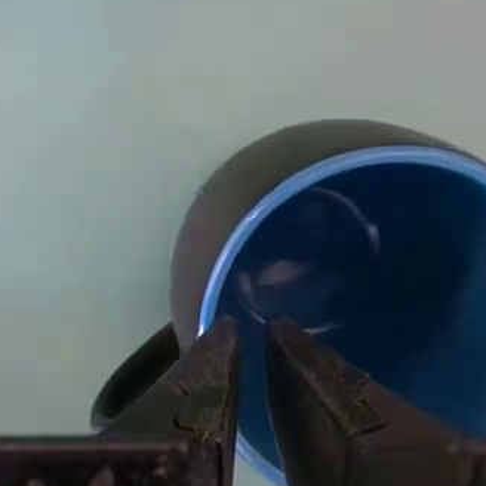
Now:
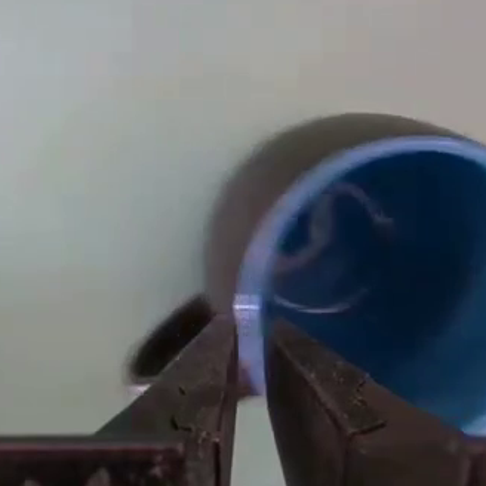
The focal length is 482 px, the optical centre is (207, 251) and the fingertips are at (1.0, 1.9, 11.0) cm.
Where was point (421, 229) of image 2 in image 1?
[409, 245]
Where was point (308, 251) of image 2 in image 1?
[293, 265]
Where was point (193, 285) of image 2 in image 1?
[166, 311]
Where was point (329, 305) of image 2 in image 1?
[314, 327]
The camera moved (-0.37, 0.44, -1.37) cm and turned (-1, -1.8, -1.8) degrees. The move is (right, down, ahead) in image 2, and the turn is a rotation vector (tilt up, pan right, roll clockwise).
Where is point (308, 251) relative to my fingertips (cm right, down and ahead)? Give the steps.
Match in image 1: (293, 265)
Lens distortion: small
Without the rotation = (293, 265) rotated by (1, 1.8, 1.8) degrees = (308, 260)
Parallax in y = 260 - 251 = 9 px, too small to triangulate
Depth ~ 20.6 cm
Right of the camera = (x - centre x) * depth / focal length = (308 - 207) * 20.6 / 482 = 4.3 cm
Down from the camera = (y - centre y) * depth / focal length = (251 - 251) * 20.6 / 482 = 0.0 cm
From the fingertips = (right, down, depth) - fingertips = (4.3, 0.0, 20.6) - (1.0, 1.9, 11.0) = (3.3, -1.9, 9.6) cm
Would closing now pinch that exact spot? no
